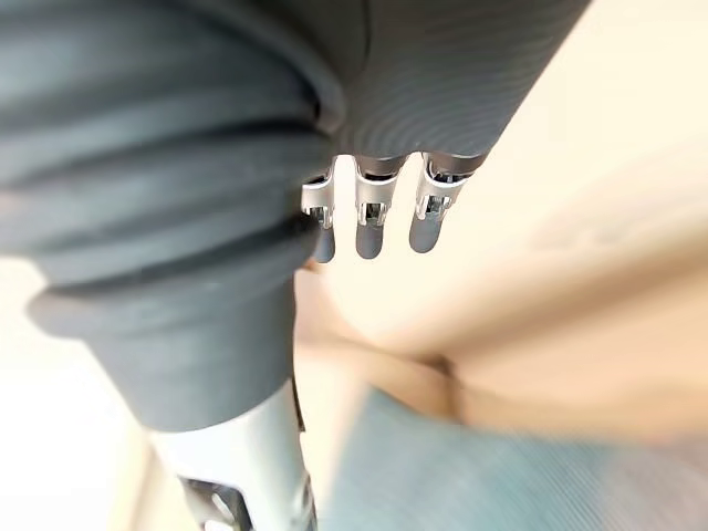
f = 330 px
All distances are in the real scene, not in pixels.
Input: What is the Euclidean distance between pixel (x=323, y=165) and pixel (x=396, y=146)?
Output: 2.9 cm
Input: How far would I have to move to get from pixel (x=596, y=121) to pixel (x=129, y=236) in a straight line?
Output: 20.6 cm
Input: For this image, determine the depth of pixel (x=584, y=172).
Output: 18.3 cm
